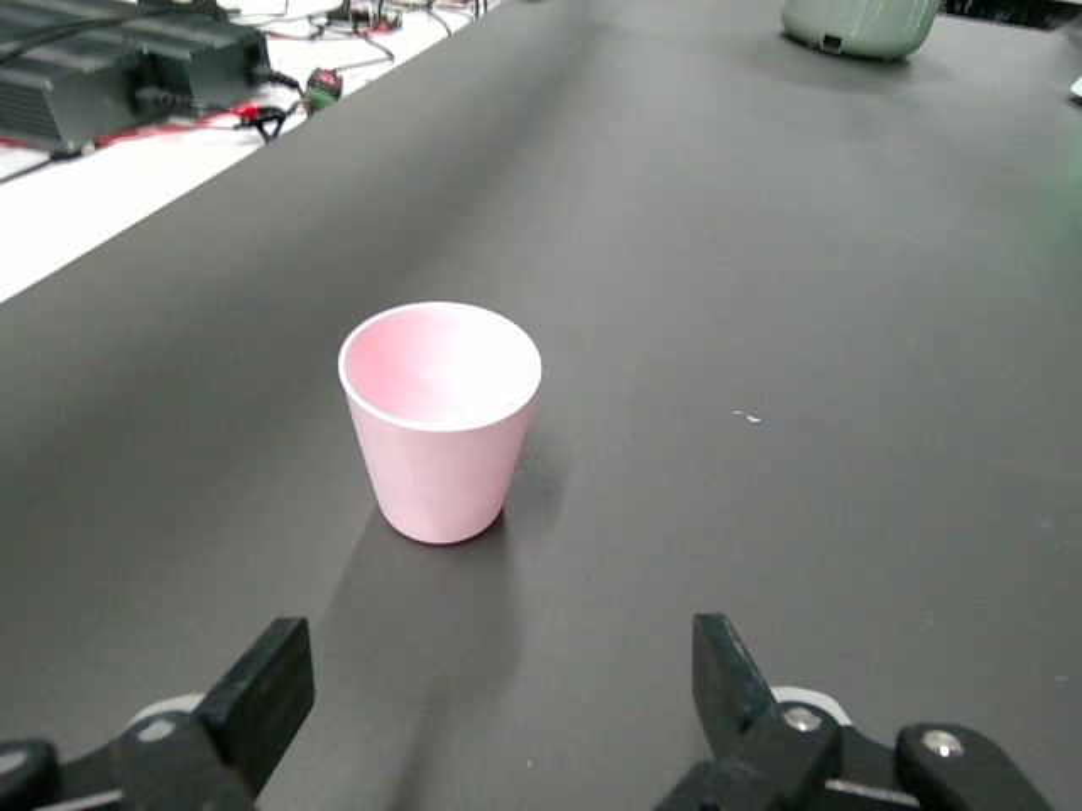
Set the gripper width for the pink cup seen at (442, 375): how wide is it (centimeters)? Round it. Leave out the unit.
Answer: 7
